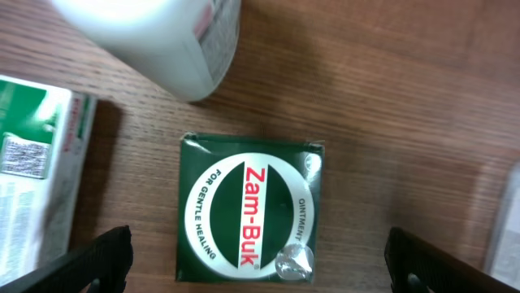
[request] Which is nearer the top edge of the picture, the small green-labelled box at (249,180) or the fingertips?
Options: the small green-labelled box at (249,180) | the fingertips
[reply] the small green-labelled box at (249,180)
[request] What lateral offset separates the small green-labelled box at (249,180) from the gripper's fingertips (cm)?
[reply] 0.4 centimetres left.
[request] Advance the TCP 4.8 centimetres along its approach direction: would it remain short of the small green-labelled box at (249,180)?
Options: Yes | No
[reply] No
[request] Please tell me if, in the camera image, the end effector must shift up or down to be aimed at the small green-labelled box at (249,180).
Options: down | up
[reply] up
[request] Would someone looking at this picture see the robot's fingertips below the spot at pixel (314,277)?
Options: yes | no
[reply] no
